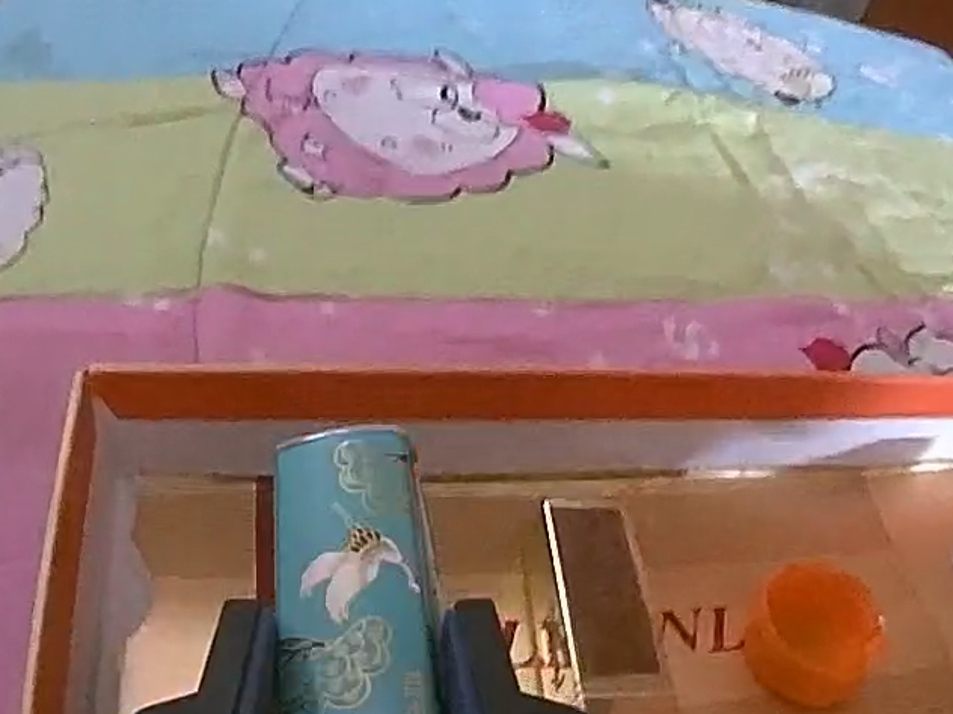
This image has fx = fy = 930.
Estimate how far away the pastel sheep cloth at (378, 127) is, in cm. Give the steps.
Real size ≈ 11.3 cm
Edge pixels: (253, 123), (573, 134)
Size in pixels = √((573 − 253)² + (134 − 123)²) = 320 px
Depth = focal length × real size ÷ size in pixels = 930 × 11.3 ÷ 320 = 32.8 cm
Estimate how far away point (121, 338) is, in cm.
22.6
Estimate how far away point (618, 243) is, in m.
0.274
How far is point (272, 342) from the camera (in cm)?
23.0
